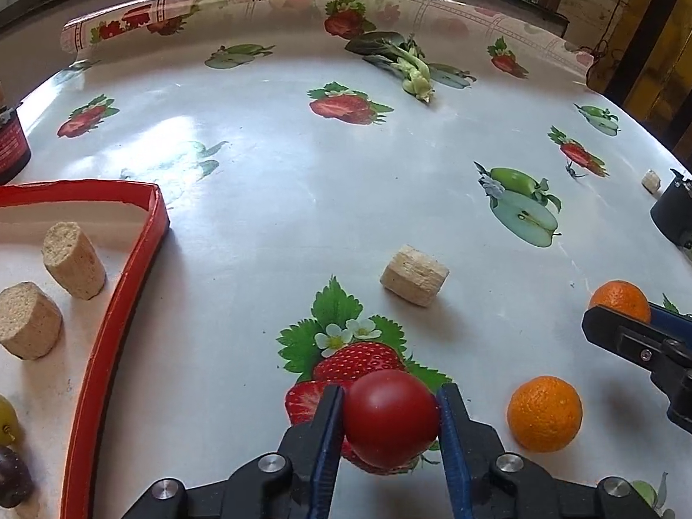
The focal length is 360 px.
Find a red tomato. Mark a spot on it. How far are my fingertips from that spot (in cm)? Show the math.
Where the fingertips would meet: pixel (388, 395), depth ≈ 13.1 cm
Red tomato: pixel (389, 409), depth ≈ 10.5 cm
Ahead = object depth − fingertip depth = 10.5 − 13.1 = -2.6 cm
Right of the fingertips ≈ 0.0 cm
Down from the fingertips ≈ -0.2 cm
Total distance = √(ahead² + right² + down²) = √((-2.6)² + 0.0² + (-0.2)²) = 2.6 cm
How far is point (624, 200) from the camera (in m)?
0.318
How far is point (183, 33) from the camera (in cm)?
33.5
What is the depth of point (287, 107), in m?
0.270
